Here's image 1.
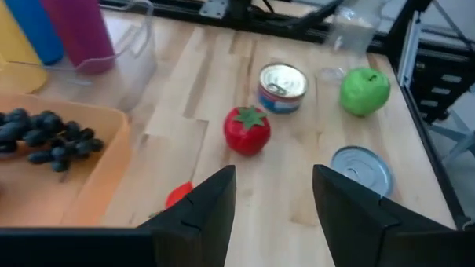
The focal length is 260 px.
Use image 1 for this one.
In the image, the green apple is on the right.
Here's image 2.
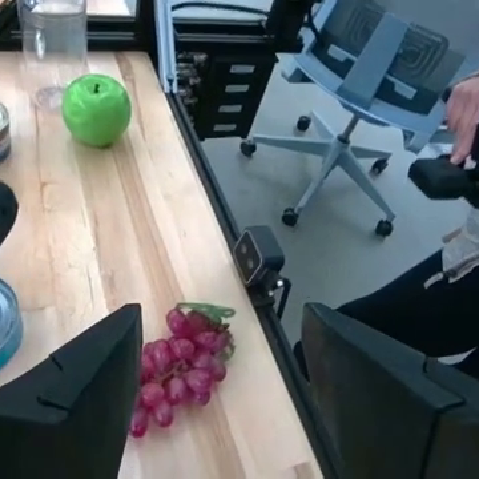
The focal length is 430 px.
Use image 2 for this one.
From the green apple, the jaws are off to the right as seen in the photo.
